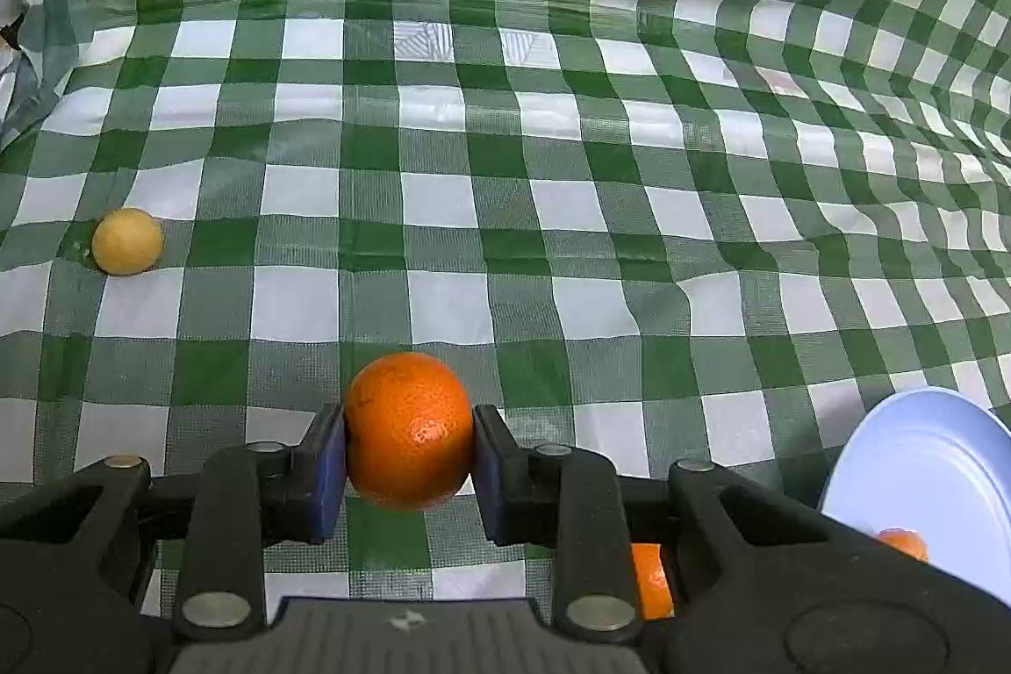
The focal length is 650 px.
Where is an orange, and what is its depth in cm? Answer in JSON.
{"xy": [408, 406], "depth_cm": 13.2}
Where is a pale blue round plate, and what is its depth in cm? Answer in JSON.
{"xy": [935, 466], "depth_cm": 22.8}
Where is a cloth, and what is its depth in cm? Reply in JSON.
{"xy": [666, 62], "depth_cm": 36.2}
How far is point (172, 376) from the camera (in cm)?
21.7
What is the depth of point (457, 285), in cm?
25.7
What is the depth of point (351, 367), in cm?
23.1
